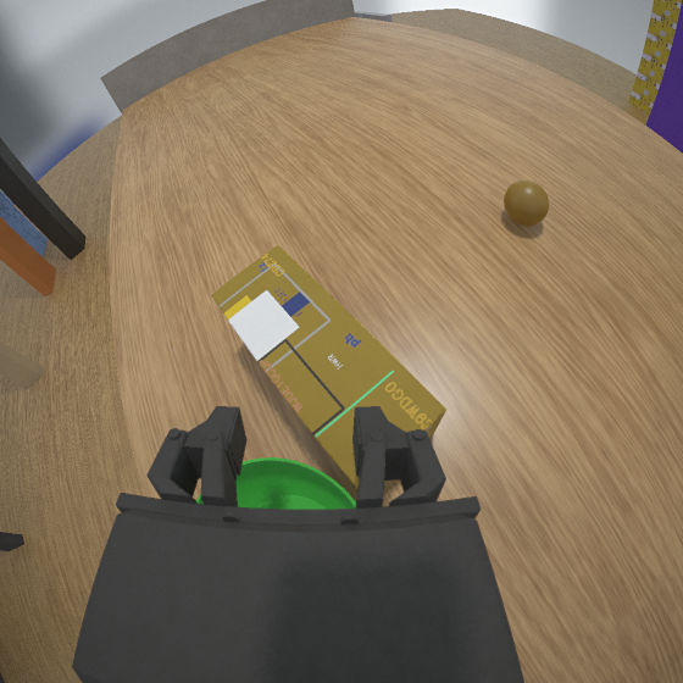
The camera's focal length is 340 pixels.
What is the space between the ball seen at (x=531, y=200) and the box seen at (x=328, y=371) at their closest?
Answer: 7.2 inches.
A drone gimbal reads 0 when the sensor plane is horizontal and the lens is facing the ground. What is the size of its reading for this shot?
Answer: 28 degrees.
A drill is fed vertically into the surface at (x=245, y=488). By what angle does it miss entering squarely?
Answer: 55 degrees.
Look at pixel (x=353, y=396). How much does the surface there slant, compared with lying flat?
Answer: 0 degrees.
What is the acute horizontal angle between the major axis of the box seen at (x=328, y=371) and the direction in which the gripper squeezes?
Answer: 53 degrees.
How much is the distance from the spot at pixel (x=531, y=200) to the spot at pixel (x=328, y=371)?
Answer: 8.7 inches.
